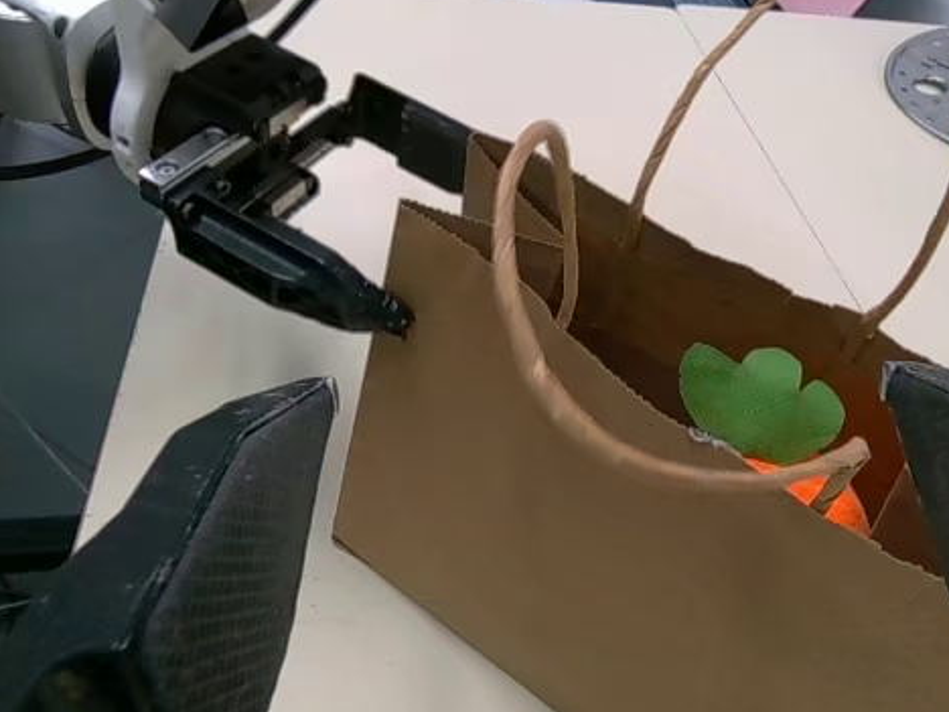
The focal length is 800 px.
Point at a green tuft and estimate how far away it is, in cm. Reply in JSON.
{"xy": [763, 398], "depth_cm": 25.6}
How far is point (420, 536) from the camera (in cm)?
28.6
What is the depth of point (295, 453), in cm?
8.8
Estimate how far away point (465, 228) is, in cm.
22.1
